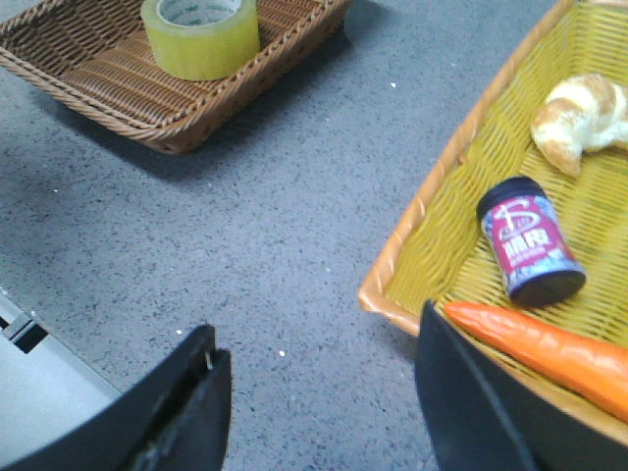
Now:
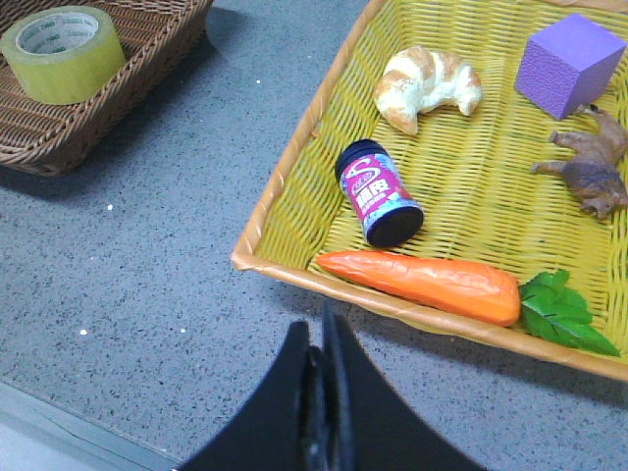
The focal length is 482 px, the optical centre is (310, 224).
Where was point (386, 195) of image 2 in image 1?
[545, 251]
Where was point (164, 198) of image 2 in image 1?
[279, 199]
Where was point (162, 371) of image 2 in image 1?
[255, 395]
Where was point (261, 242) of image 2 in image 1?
[391, 281]
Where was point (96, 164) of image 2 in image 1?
[215, 149]
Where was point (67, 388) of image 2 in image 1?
hidden
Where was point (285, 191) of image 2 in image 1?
[423, 223]
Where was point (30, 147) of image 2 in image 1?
[159, 126]
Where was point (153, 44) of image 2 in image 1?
[295, 31]
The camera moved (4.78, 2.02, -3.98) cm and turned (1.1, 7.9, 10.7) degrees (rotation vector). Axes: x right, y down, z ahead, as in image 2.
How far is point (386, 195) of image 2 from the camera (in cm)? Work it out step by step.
Same point in image 1: (545, 251)
Lens distortion: small
Corrected for the turn = (545, 251) rotated by (-1.1, -7.9, -10.7) degrees = (470, 223)
Disparity in x = 470 - 386 = 84 px
Pixels from centre = 470 - 310 = 160 px
Depth = (focal length * move right - pixels from centre * move ahead) / disparity = (482 * 4.78 - 160 * (-3.98)) / 84 = (2303.96 - (-636.8)) / 84 = 2940.76 / 84 = 35.0 cm
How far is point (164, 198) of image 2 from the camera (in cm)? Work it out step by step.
Same point in image 1: (279, 199)
Lens distortion: small
Corrected for the turn = (279, 199) rotated by (-1.1, -7.9, -10.7) degrees = (208, 220)
Disparity in x = 208 - 164 = 44 px
Pixels from centre = 208 - 310 = -102 px
Depth = (focal length * move right - pixels from centre * move ahead) / disparity = (482 * 4.78 - (-102) * (-3.98)) / 44 = (2303.96 - 405.96) / 44 = 1898 / 44 = 43.1 cm
